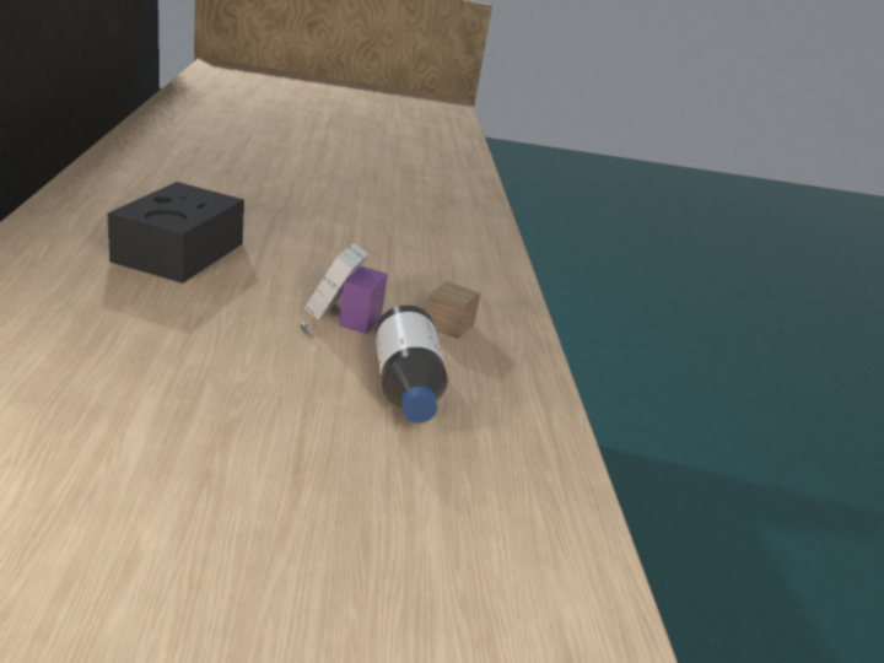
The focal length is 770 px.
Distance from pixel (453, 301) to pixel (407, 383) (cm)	18
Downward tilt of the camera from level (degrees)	29
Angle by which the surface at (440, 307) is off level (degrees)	90
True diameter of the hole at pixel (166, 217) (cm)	4
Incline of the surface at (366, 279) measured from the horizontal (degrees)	0
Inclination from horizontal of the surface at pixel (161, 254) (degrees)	90
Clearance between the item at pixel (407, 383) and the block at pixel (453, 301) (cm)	6
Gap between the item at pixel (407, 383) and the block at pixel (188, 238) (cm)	24
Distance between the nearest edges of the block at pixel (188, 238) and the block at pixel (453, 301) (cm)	27
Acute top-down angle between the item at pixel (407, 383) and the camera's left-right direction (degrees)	82
